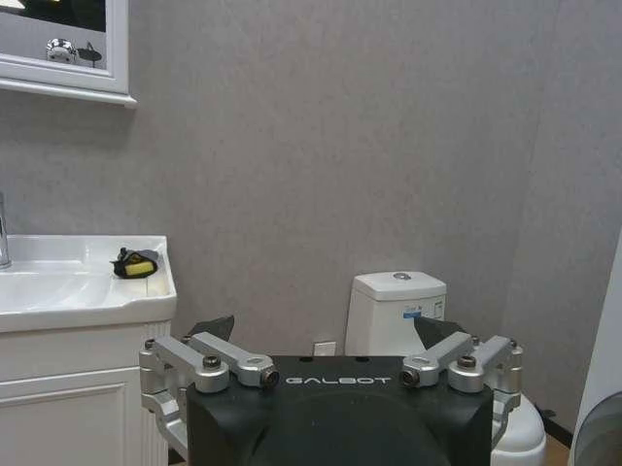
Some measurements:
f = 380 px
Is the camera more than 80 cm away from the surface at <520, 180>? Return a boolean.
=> True
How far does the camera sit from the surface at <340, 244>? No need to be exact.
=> 109 cm
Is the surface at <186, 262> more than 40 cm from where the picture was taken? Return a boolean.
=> True
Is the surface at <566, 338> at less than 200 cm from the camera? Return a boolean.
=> True
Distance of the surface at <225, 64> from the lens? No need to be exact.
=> 86 cm
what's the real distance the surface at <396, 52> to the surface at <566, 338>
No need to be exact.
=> 112 cm
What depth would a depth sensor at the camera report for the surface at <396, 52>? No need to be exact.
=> 102 cm
